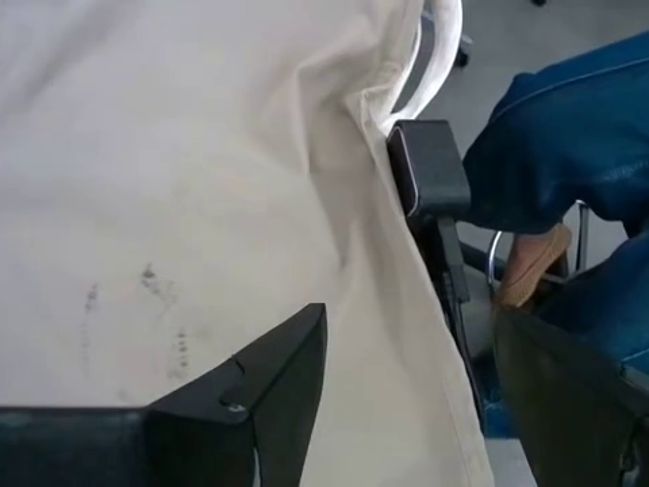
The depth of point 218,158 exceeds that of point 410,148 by 1.5 inches.
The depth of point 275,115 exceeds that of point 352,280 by 1.3 inches.
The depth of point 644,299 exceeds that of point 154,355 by 6.3 inches.
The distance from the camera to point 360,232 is 8.4 inches.
